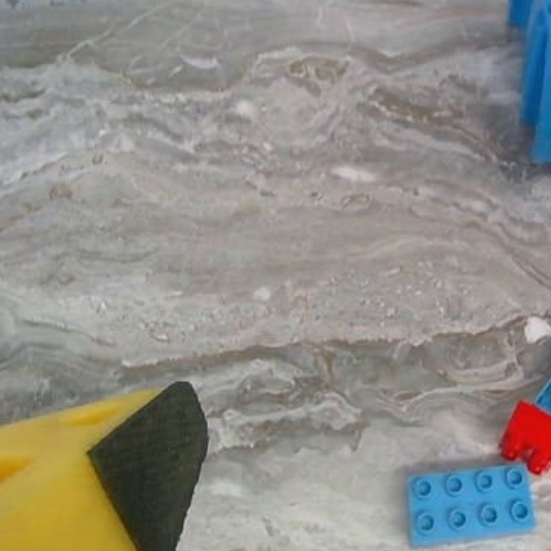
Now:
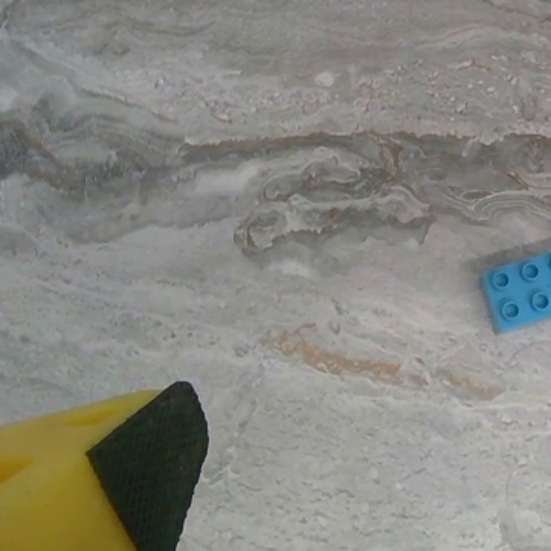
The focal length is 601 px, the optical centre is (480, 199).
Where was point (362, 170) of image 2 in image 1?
[296, 379]
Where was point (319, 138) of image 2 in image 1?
[255, 351]
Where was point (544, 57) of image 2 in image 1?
[465, 260]
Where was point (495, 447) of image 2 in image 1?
out of view
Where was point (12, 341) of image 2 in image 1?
out of view
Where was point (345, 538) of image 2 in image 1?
out of view
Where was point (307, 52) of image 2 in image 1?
[246, 270]
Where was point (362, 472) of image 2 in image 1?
out of view
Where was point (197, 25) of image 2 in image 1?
[143, 251]
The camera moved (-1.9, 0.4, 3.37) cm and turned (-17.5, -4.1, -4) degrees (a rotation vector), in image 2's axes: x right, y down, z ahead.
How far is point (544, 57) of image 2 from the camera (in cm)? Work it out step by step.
Match in image 1: (465, 260)
Lens distortion: small
Without the rotation = (465, 260) rotated by (17.5, 4.1, 4) degrees = (511, 75)
Disparity in x = 511 - 544 = -33 px
Pixels from centre = 511 - 480 = 31 px
Depth = (focal length * move right - pixels from centre * move ahead) / disparity = (601 * (-1.9) - 31 * 3.37) / (-33) = (-1141.9 - 104.47) / (-33) = -1246.37 / (-33) = 37.8 cm
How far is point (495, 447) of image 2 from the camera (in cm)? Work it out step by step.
Match in image 1: out of view, so can't triangulate
Depth by eye ~ 29.8 cm
